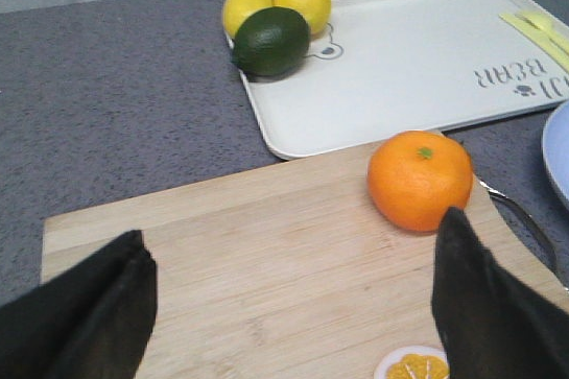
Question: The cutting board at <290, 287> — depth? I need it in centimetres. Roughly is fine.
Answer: It's 34 centimetres away.

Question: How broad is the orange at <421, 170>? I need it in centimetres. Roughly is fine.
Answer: 7 centimetres or so.

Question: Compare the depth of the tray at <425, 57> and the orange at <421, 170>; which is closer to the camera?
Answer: Looks like the orange.

